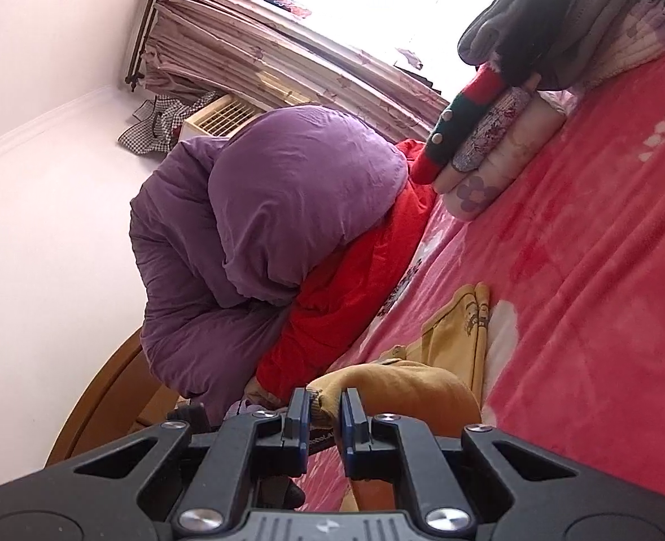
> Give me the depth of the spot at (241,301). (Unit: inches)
41.0 inches, roughly.
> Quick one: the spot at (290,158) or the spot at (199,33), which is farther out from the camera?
The spot at (199,33) is further away.
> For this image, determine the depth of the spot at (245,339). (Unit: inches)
That's 37.9 inches.
